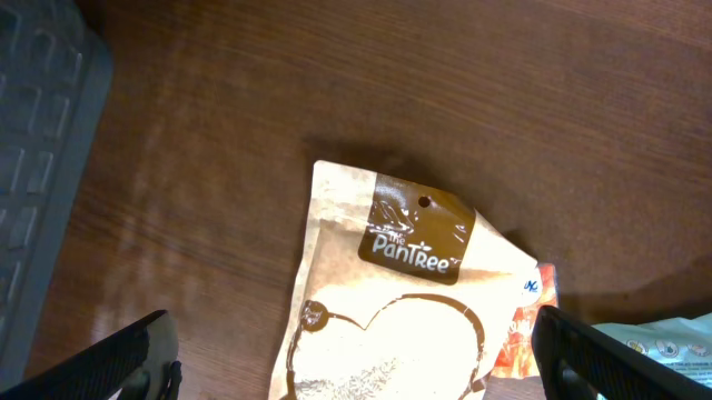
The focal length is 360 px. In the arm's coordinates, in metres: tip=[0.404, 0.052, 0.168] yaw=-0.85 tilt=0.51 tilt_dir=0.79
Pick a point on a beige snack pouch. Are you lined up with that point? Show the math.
Beige snack pouch: at (412, 276)
Going straight down, the gripper lands at: (363, 261)
Gap right in the image ≈ 0.033 m
Gap up in the image ≈ -0.009 m
Image right, in the arm's axes = (cos(yaw), sin(yaw)) = (cos(-0.85), sin(-0.85)) = (0.660, -0.751)
Image up, in the arm's axes = (-sin(yaw), cos(yaw)) = (0.751, 0.660)
Move = gap right × image right + gap up × image up = 0.033 × (0.660, -0.751) + (-0.009) × (0.751, 0.660) = (0.015, -0.031) m
New position = tip + move = (0.404, 0.052) + (0.015, -0.031) = (0.419, 0.021) m
Length of the move = √(0.015² + (-0.031)²) = 0.034 m
Lined up (within 0.02 m)? 0.034 ≥ 0.02, so no
